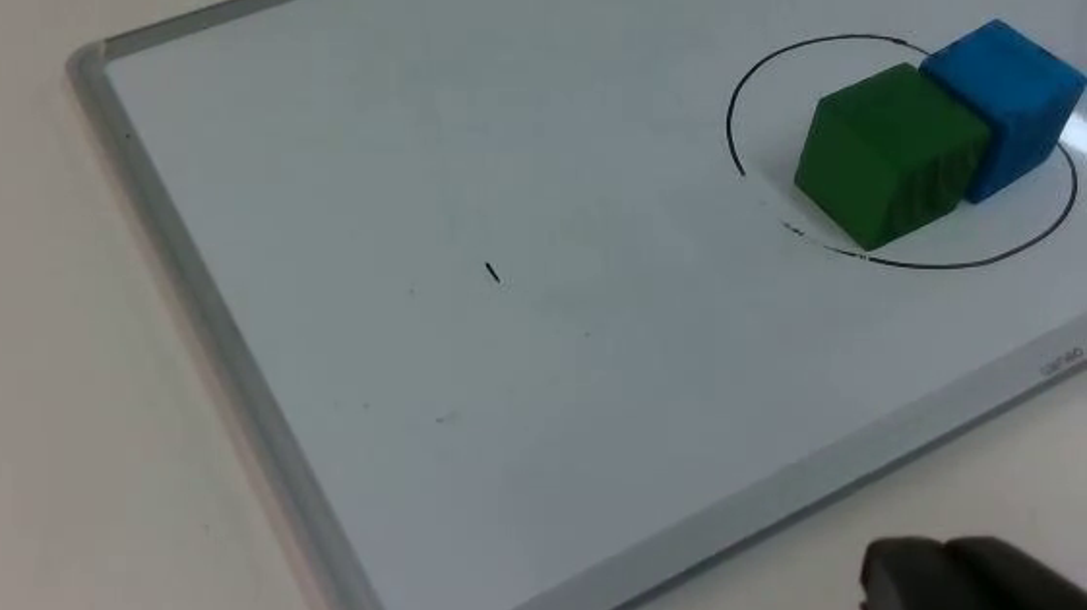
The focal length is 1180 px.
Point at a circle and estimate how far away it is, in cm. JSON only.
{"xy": [774, 97], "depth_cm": 57.5}
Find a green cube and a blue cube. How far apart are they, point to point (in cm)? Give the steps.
Green cube: pixel (890, 159), depth ≈ 47.5 cm
Blue cube: pixel (1024, 91), depth ≈ 49.4 cm
Difference in the image plane ≈ 6.8 cm
Depth difference = 49.4 - 47.5 = 1.9 cm
Distance = √(difference in the image plane² + depth difference²) = √(6.8² + 1.9²) = 7.1 cm
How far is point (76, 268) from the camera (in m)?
0.521
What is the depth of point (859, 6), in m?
0.618
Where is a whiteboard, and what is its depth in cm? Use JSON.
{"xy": [547, 343], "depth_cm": 48.2}
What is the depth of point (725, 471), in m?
0.441
